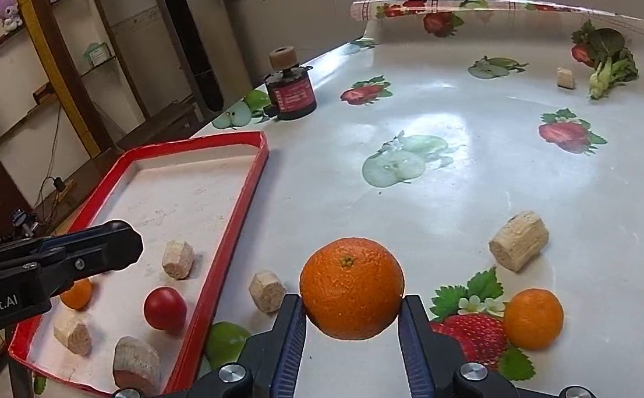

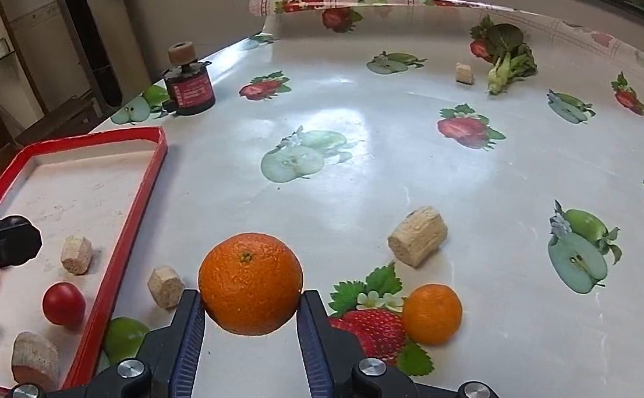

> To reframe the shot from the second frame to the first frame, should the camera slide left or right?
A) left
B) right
A)
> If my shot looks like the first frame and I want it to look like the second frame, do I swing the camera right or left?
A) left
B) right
B)
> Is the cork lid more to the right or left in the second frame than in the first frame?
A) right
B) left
B)
